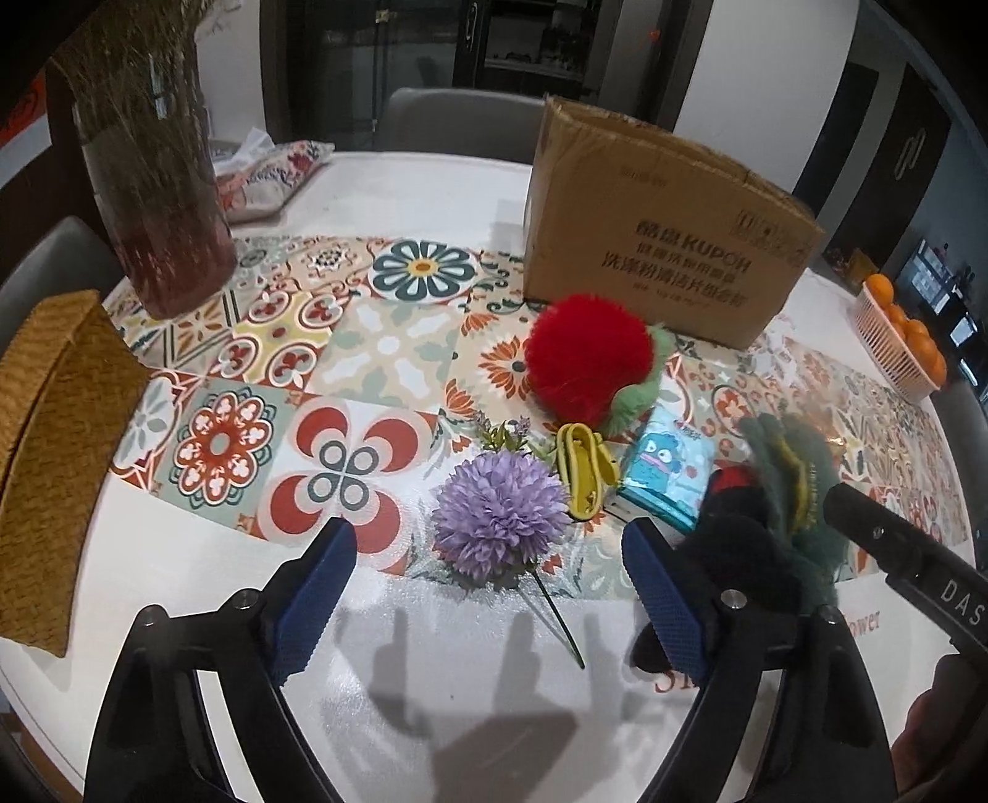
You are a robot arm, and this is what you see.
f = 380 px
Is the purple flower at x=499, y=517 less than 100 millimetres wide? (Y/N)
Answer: Y
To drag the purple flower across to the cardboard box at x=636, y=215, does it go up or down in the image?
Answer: up
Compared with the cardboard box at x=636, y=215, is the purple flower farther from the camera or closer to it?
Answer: closer
